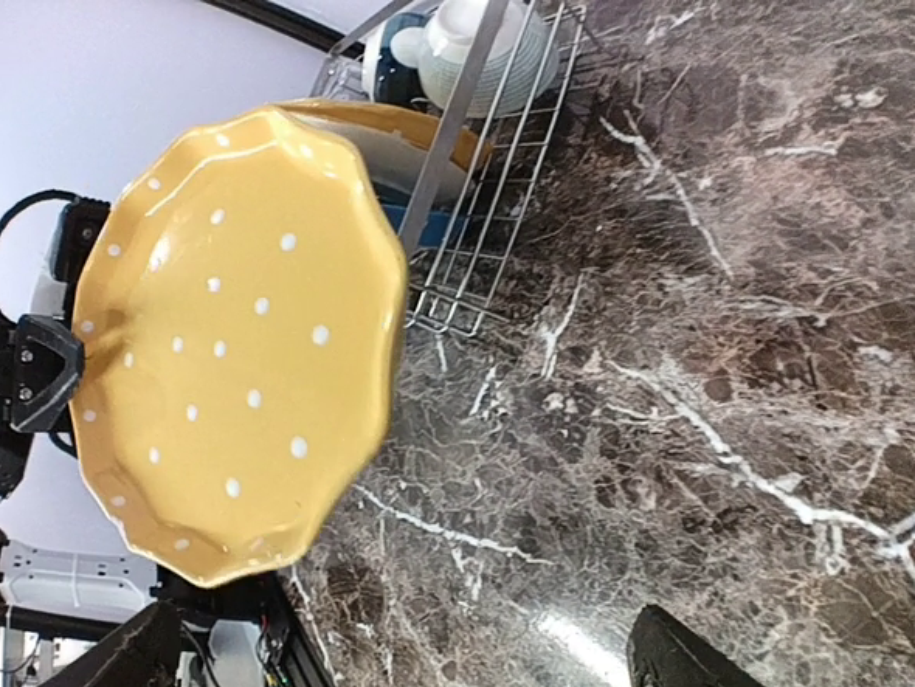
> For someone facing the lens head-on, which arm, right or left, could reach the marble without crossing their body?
left
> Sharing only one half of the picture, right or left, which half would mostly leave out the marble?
left
